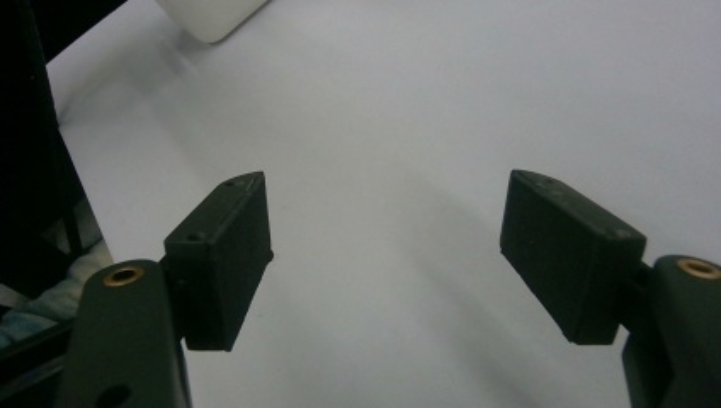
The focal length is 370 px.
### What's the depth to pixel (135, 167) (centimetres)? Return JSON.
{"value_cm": 28.5}

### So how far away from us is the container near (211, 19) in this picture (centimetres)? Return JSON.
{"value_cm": 31.0}

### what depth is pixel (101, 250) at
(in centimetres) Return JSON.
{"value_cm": 31.8}

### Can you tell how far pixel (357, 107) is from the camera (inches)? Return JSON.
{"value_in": 9.1}

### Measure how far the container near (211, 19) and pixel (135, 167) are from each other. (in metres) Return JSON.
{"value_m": 0.139}

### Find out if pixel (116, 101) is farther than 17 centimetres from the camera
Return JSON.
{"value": true}

